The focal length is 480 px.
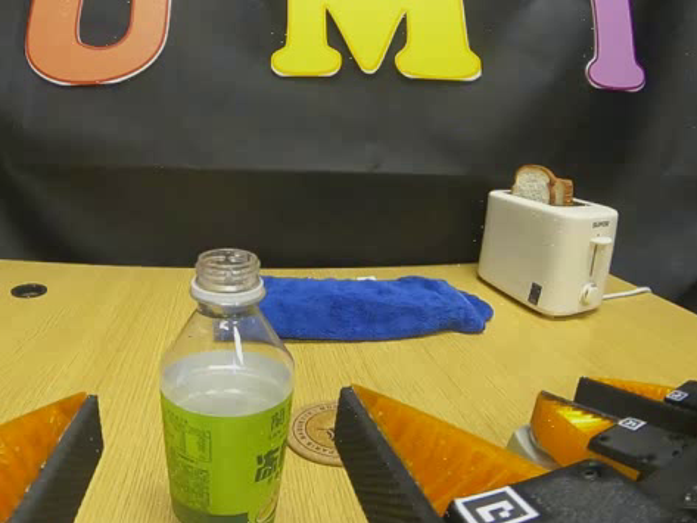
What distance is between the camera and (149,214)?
650 mm

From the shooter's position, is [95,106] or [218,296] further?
[95,106]

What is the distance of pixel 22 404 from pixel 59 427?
25.5cm

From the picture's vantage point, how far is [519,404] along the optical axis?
0.387 m

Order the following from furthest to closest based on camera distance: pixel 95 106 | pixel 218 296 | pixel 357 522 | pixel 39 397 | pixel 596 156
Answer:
pixel 596 156 > pixel 95 106 > pixel 39 397 > pixel 357 522 > pixel 218 296

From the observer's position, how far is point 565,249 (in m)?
0.551

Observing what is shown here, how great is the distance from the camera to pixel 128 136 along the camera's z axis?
1.957 ft

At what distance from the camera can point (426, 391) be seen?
409mm

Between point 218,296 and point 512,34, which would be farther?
point 512,34

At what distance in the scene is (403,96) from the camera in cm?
64.9

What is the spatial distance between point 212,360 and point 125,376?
27.0 centimetres

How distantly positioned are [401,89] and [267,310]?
0.406 metres

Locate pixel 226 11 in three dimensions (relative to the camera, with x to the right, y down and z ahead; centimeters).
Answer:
(-15.6, -41.0, 56.7)

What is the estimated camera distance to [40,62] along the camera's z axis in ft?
1.747

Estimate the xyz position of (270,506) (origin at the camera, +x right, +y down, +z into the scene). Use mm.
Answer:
(-28, 137, 199)

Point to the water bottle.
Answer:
[227,405]

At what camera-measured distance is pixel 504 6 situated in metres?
0.623

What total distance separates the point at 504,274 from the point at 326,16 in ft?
1.614
